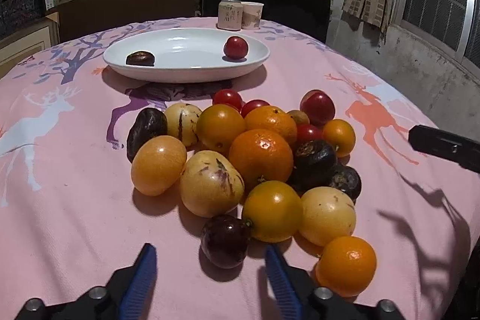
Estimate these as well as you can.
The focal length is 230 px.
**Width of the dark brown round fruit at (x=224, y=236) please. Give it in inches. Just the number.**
1.0

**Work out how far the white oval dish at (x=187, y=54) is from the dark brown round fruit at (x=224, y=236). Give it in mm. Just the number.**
341

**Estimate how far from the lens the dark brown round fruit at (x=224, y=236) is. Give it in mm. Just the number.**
116

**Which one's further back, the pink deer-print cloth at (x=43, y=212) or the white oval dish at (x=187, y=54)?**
white oval dish

